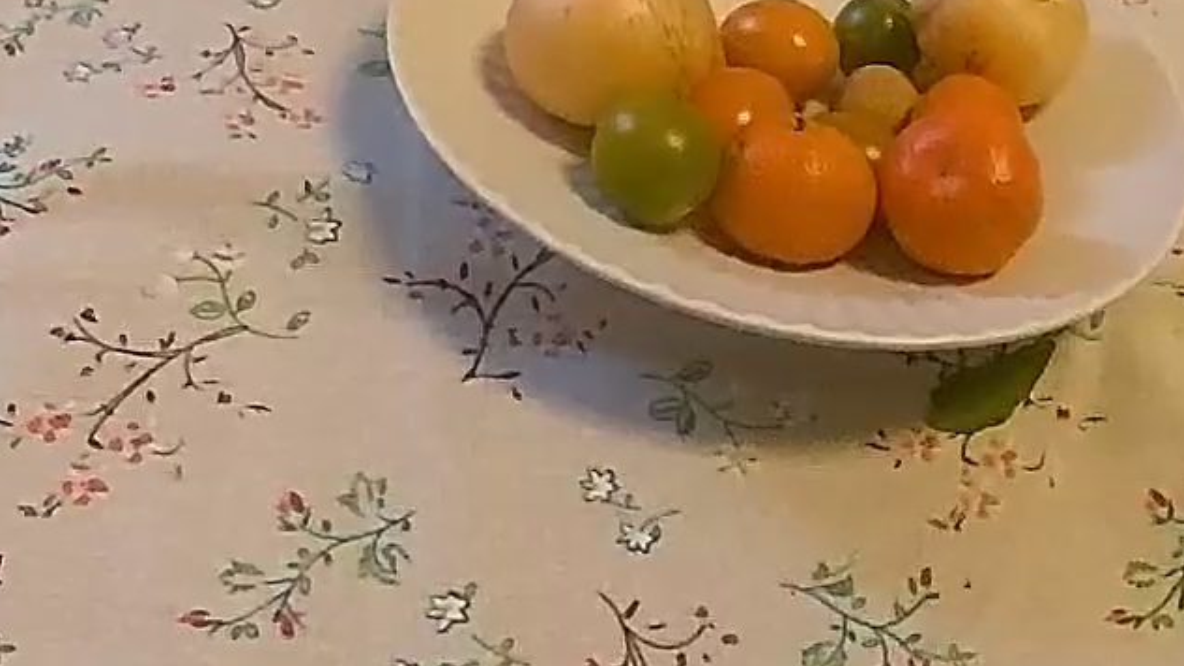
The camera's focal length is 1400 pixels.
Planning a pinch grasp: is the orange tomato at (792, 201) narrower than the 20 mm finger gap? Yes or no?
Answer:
No.
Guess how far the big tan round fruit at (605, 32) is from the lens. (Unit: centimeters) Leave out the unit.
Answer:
30.9
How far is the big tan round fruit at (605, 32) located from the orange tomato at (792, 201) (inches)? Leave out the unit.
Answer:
2.3
